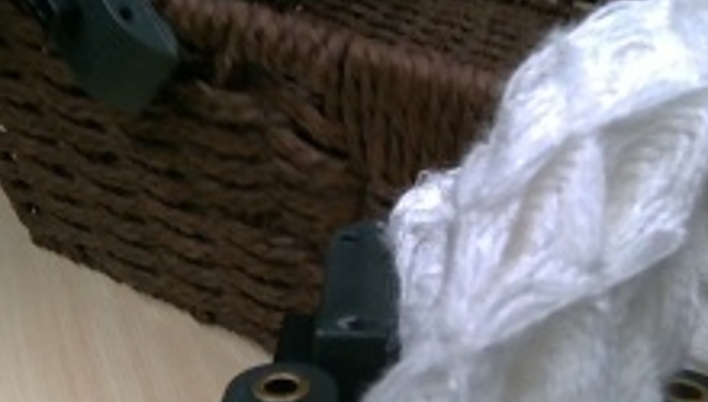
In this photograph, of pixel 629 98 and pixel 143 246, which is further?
pixel 143 246

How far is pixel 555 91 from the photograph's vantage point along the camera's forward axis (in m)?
0.068

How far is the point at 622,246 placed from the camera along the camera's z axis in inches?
2.44

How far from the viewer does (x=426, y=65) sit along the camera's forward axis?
0.391 feet

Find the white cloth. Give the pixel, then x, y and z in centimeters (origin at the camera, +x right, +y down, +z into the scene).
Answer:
(658, 307), at (2.9, 1.0, 6.5)

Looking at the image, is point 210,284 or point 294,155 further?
point 210,284

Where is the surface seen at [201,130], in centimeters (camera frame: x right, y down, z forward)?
(-3.4, -1.6, 15.9)

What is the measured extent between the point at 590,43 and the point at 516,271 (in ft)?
0.084

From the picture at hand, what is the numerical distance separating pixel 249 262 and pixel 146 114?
0.048 m

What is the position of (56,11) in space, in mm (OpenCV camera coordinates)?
(-56, -36, 136)

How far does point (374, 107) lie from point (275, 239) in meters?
0.060

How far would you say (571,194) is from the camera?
63 mm

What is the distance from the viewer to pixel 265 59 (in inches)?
5.22

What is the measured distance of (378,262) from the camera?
0.097 meters

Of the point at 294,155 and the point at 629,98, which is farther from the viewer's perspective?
the point at 294,155

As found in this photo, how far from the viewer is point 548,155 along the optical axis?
64mm

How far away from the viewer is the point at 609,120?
2.54 inches

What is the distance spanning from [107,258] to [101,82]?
10.6 centimetres

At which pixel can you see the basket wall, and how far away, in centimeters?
[255, 178], 16.3 centimeters
